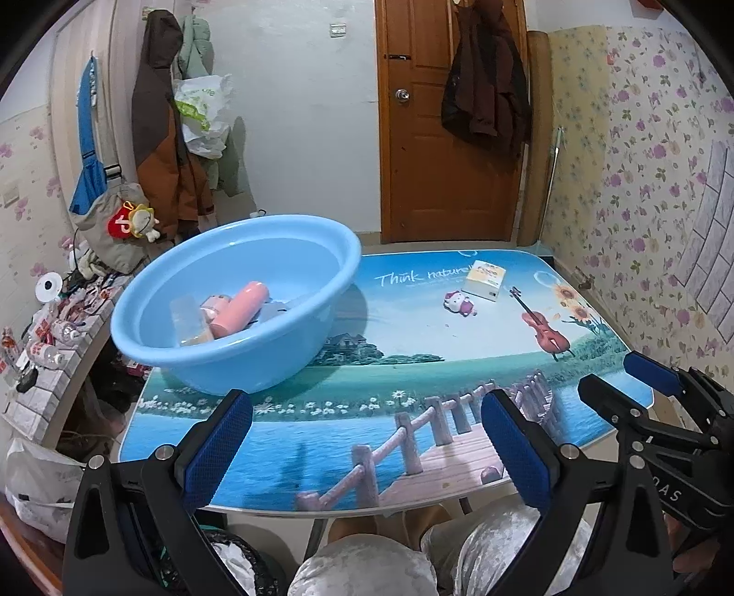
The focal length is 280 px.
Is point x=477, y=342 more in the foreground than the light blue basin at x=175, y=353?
no
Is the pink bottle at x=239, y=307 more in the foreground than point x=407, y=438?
no
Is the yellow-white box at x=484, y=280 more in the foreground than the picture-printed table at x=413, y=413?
no
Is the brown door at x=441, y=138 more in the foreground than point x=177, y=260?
no
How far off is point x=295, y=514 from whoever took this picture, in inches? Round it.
6 in
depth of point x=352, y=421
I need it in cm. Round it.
21 cm
